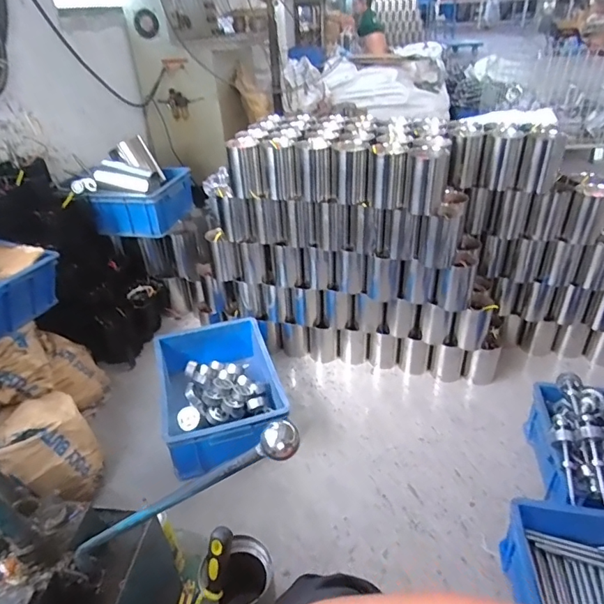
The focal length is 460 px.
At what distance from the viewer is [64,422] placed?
102.7 cm

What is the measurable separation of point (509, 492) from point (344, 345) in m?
0.57

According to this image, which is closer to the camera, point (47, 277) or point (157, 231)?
point (47, 277)

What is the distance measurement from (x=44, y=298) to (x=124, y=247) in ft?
1.37

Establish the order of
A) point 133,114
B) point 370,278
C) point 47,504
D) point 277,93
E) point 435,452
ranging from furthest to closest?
1. point 133,114
2. point 277,93
3. point 370,278
4. point 435,452
5. point 47,504

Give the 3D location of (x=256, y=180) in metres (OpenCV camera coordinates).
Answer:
(-0.117, -0.310, 1.177)

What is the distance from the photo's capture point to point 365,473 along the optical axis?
1083 millimetres

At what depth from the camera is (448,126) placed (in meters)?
1.19

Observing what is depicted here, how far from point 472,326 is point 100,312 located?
3.538 feet

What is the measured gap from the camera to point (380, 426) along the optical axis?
119.6 centimetres

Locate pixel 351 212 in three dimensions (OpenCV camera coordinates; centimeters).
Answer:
(12.3, -22.4, 114.7)

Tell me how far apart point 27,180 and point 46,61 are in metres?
0.62

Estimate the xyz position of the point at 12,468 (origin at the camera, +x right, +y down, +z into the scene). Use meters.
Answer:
(-0.590, 0.339, 0.936)

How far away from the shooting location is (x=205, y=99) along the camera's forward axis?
2.28 metres

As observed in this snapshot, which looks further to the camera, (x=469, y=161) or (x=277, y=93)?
(x=277, y=93)

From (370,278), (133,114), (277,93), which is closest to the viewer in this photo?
(370,278)

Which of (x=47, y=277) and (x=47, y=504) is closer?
(x=47, y=504)

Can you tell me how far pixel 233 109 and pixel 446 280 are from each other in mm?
1753

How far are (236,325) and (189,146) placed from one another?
4.564ft

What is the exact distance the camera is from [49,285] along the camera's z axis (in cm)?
120.0

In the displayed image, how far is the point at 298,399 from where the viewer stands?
1.28m

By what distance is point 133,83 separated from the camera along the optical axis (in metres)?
2.23

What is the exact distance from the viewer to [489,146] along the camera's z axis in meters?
1.13
